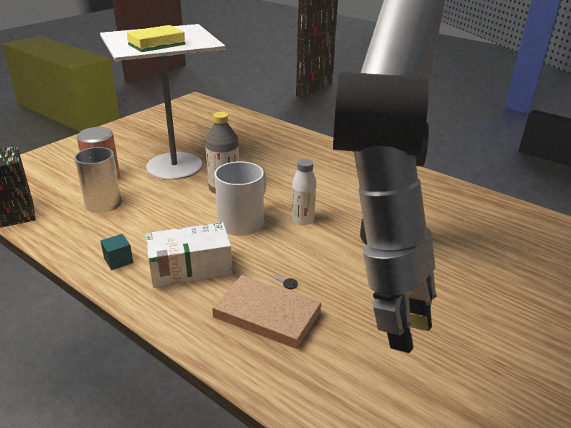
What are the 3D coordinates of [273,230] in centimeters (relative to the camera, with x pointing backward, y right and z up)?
(-103.3, -2.4, -3.3)

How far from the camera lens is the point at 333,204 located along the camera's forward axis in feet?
3.670

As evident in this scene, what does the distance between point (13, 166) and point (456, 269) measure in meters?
0.821

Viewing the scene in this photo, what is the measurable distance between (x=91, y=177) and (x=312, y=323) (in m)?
0.524

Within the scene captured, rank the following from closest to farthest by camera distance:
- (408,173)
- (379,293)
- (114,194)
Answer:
(408,173), (379,293), (114,194)

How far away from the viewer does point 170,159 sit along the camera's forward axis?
1.260 meters

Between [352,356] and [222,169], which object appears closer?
[352,356]

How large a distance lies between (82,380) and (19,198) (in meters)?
0.796

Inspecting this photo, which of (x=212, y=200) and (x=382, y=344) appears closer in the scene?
(x=382, y=344)

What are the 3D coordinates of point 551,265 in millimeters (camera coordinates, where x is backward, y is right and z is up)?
(-955, 475, -92)

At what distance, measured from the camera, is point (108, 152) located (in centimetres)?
107.2

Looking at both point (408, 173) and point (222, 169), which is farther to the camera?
point (222, 169)

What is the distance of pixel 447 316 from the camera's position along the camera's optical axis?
0.842 m

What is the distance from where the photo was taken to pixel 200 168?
1232 millimetres

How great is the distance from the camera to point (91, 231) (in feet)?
3.349

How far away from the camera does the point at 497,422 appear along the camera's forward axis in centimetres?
68.1

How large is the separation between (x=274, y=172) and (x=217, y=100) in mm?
479

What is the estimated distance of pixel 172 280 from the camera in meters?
0.890

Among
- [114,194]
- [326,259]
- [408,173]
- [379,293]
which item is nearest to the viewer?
[408,173]

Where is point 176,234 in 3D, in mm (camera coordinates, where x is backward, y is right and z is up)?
(-908, -184, -35)

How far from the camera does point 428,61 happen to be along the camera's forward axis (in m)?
0.787

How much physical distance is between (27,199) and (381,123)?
0.790 meters

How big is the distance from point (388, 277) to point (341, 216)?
0.548m
